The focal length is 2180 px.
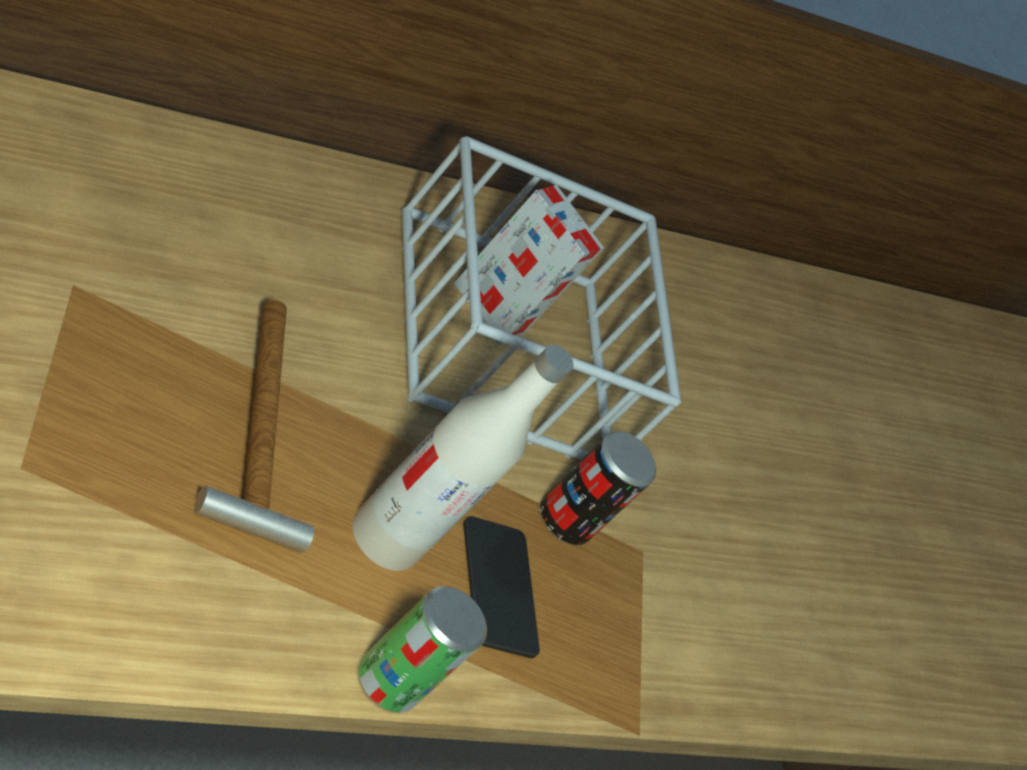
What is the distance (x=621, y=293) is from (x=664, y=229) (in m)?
0.368

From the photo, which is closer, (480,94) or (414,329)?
(414,329)

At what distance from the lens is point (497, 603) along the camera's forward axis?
212.3 cm

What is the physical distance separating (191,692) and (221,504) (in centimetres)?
19.0

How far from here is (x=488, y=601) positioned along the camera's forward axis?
2.118m

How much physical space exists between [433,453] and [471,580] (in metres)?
0.189

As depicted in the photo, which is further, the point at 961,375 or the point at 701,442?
the point at 961,375

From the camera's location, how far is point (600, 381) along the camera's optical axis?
2410 millimetres

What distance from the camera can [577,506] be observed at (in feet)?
7.223

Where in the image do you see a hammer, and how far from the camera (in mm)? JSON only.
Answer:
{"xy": [260, 450], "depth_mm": 2043}

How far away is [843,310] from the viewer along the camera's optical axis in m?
2.795

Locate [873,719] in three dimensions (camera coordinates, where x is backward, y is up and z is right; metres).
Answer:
(-2.352, -0.361, 0.388)

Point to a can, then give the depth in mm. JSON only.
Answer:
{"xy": [422, 649], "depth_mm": 1912}

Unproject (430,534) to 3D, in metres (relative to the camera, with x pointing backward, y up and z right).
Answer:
(-2.042, -0.140, -0.077)

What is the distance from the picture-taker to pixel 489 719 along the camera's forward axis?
6.693ft

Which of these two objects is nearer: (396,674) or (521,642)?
(396,674)

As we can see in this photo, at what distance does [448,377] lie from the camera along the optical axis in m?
2.290

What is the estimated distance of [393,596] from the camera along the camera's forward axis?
6.767 ft

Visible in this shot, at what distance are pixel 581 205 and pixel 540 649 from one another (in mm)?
754
